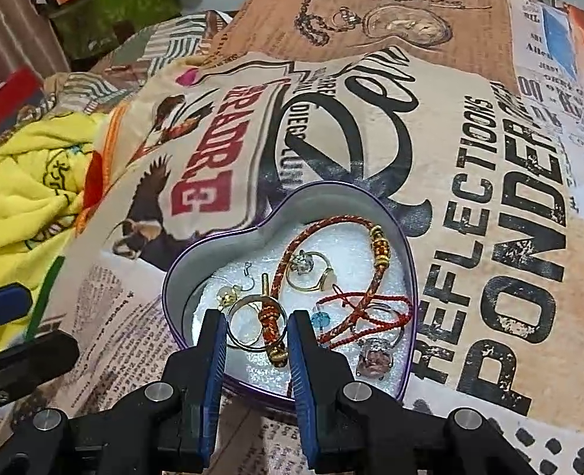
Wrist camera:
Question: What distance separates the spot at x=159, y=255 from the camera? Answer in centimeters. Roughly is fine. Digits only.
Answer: 20

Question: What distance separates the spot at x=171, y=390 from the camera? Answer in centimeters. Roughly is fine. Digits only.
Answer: 8

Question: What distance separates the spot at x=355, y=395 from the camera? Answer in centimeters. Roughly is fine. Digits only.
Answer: 8

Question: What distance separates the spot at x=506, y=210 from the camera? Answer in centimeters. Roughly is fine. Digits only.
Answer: 17

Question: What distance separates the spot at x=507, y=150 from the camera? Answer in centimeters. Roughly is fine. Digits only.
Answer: 19

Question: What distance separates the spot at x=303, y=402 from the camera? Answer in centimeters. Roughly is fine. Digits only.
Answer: 8

